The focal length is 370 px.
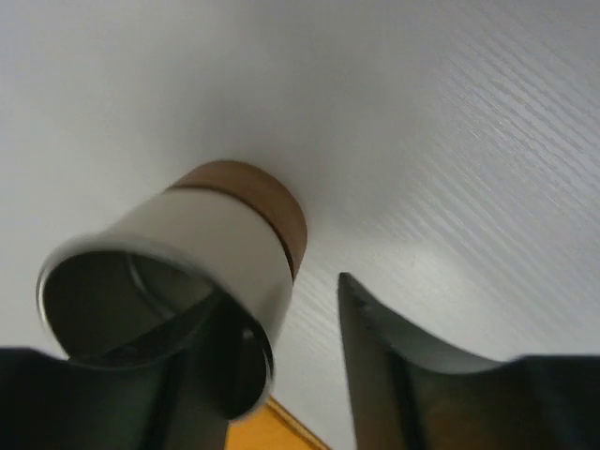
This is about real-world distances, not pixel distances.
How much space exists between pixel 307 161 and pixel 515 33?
0.087 m

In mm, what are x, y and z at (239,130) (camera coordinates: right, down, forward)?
(-27, -44, 165)

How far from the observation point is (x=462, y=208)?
0.150 meters

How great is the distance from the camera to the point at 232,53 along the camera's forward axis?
152mm

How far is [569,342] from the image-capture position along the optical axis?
0.524 feet

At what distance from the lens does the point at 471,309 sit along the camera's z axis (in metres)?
0.167

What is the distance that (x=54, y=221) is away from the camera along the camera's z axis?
225 mm

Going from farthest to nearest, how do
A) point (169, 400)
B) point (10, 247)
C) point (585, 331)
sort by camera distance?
1. point (10, 247)
2. point (585, 331)
3. point (169, 400)

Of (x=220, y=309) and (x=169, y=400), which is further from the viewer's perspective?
(x=220, y=309)

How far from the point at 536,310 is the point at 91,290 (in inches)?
7.05

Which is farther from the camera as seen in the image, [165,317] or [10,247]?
[10,247]

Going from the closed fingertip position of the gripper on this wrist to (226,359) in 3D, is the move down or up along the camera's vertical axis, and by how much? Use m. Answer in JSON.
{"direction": "down", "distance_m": 0.019}

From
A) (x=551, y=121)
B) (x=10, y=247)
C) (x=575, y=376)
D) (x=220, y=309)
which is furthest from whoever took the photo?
(x=10, y=247)

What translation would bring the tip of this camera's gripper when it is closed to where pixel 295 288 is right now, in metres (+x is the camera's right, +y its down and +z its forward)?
(0.002, 0.011, 0.042)

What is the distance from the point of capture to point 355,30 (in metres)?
0.135

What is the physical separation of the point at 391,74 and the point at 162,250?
0.341ft

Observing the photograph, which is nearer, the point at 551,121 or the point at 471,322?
the point at 551,121

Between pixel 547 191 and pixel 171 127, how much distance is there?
0.164 metres

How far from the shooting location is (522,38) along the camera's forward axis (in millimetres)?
122

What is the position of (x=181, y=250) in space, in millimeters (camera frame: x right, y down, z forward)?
(-32, 6, 98)

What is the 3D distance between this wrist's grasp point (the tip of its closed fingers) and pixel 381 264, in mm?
47

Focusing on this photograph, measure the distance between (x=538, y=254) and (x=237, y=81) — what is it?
0.474ft

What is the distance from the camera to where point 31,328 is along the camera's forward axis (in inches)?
11.09

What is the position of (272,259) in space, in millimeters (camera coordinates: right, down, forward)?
(-9, 10, 124)

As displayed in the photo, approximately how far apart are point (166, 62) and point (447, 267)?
155mm

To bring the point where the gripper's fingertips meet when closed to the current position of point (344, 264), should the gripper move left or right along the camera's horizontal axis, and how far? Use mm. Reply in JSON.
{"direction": "right", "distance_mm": 25}

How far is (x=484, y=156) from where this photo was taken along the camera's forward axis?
14.0 centimetres
